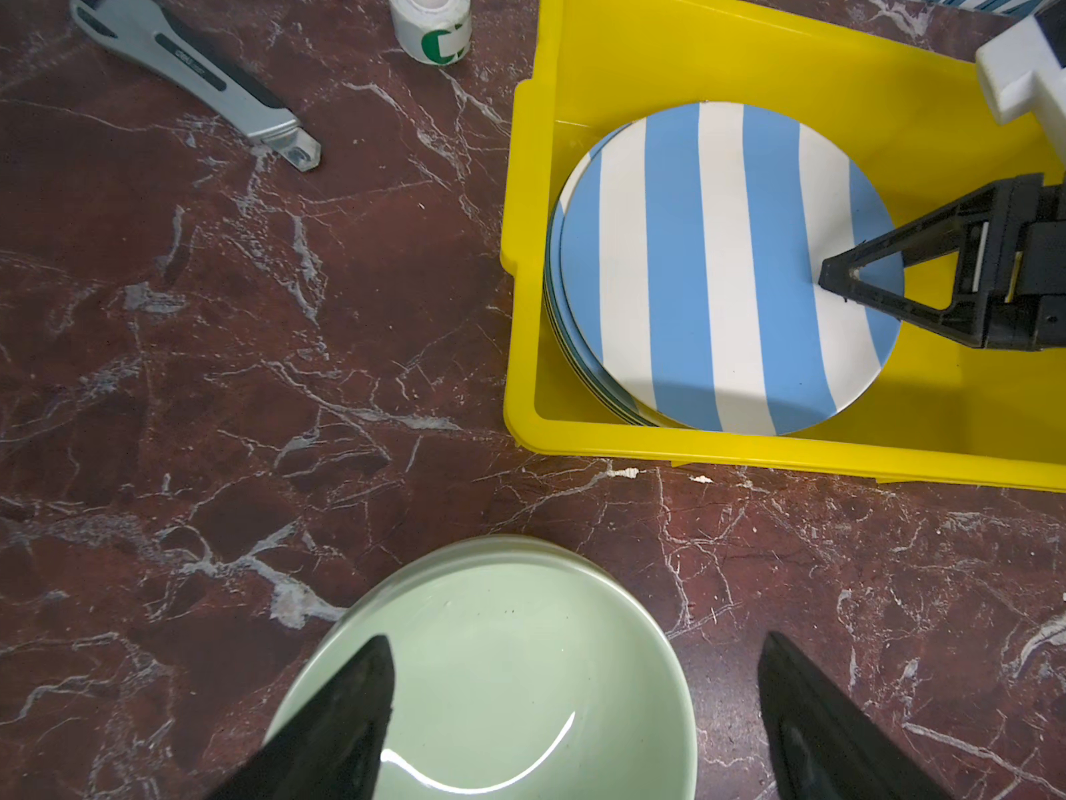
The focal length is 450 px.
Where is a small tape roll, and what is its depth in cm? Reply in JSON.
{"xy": [432, 27], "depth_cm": 29.8}
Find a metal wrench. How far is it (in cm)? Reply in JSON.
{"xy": [192, 71], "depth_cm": 27.1}
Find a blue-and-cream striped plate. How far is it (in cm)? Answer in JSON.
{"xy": [719, 262], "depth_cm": 26.8}
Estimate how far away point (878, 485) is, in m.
0.324
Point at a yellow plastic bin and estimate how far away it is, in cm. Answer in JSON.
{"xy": [838, 456], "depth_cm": 21.0}
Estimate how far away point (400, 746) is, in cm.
19.9
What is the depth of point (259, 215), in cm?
27.9
